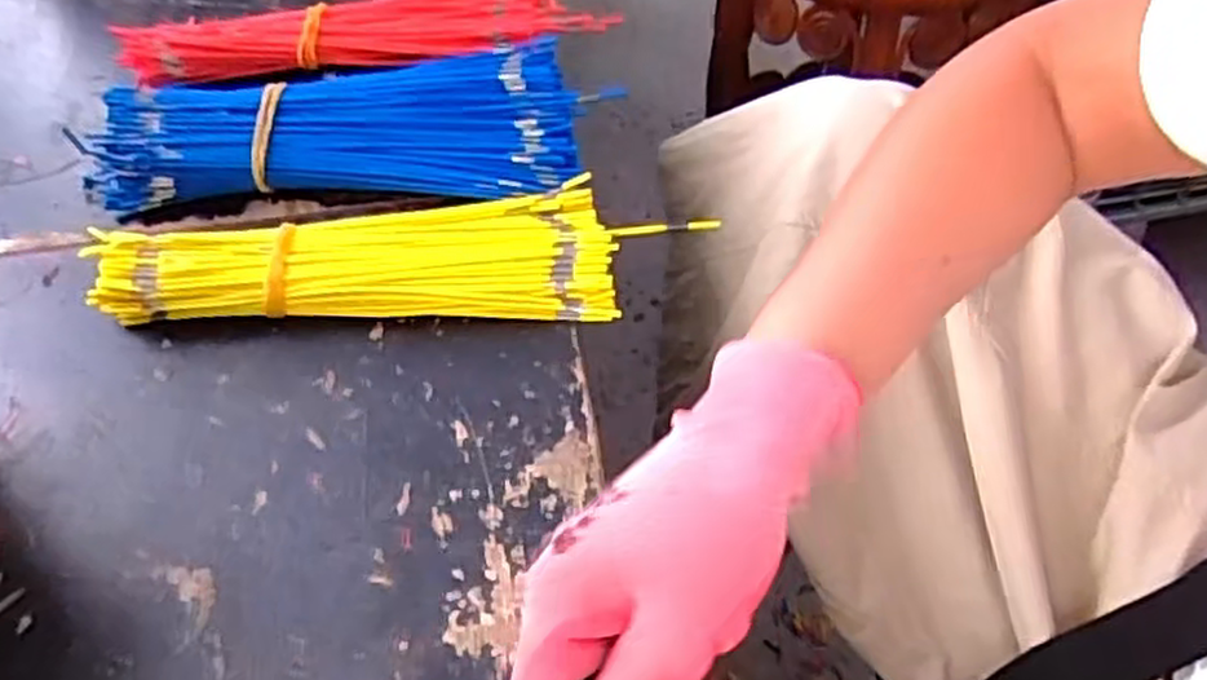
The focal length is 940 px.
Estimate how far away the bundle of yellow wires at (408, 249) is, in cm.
45.2
